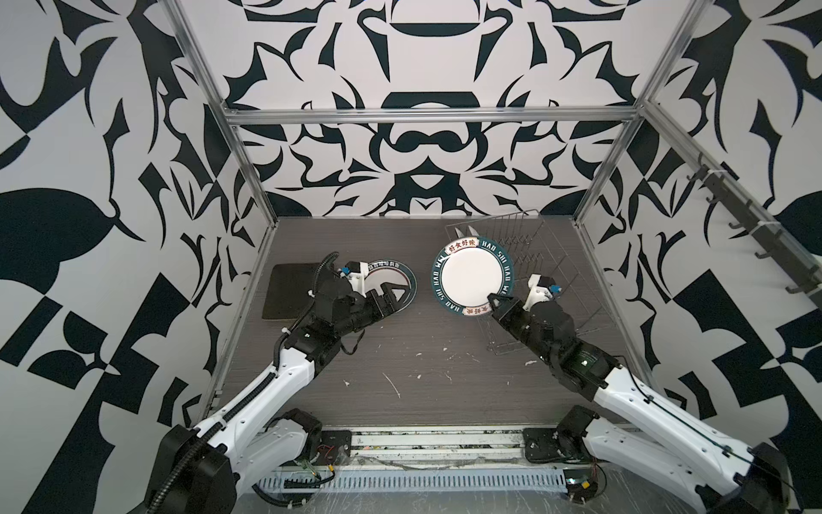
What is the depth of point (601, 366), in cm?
54.4
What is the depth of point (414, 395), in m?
0.84
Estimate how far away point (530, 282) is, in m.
0.71
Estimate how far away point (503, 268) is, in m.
0.78
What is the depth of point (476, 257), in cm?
81.0
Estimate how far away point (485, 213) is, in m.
1.29
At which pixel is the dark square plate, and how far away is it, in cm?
(279, 276), 104.9 cm
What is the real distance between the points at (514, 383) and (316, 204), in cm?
91.8
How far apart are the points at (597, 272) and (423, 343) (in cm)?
68.6
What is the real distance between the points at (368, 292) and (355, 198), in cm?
61.8
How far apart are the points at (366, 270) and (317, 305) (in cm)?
17.2
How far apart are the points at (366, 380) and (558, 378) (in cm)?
49.4
